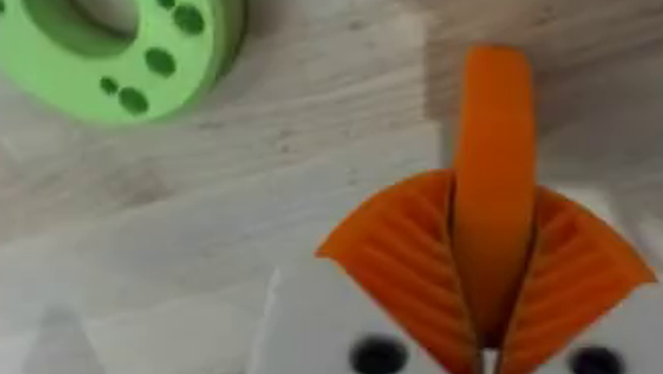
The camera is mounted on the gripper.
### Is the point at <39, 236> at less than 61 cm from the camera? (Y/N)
Y

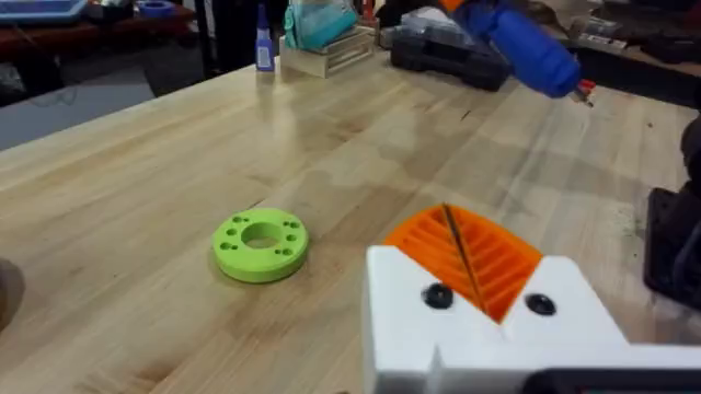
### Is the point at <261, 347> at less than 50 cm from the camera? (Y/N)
Y

